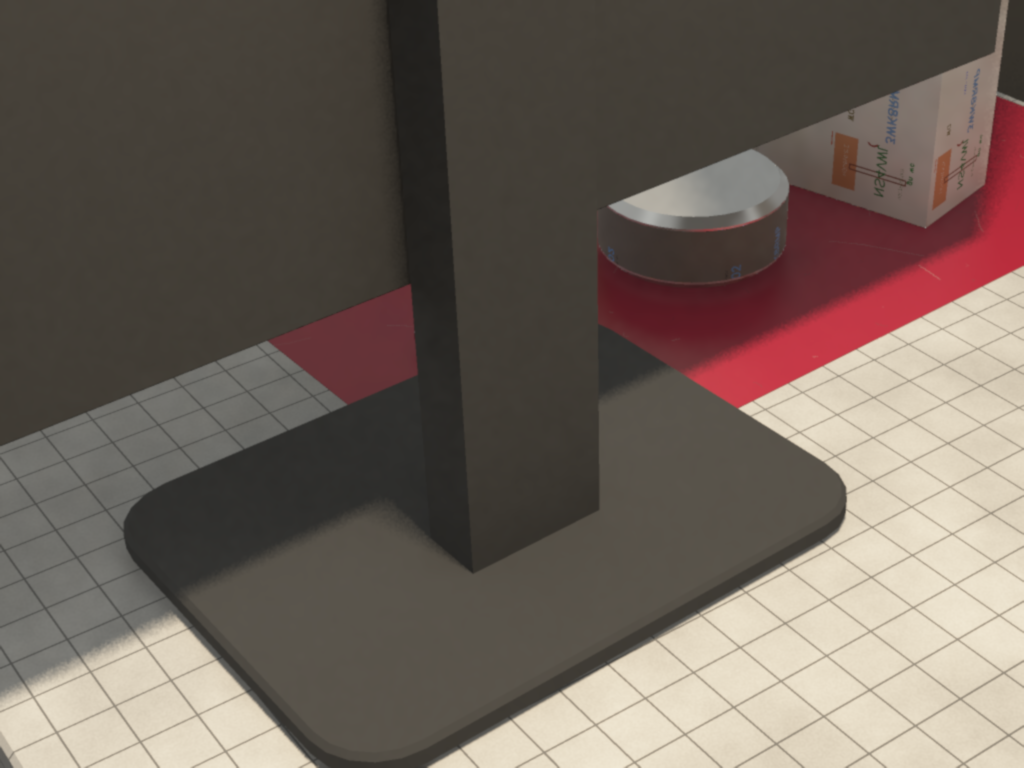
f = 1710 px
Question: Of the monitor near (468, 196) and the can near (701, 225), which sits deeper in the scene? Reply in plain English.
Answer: That would be the can.

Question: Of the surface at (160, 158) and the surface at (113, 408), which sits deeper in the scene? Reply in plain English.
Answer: That would be the surface at (113, 408).

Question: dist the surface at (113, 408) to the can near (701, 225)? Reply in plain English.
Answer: Best guess: 25.6 centimeters.

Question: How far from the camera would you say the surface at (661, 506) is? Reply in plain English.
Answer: 60.0 centimeters from the camera.

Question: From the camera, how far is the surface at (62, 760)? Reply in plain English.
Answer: 52.2 centimeters or so.

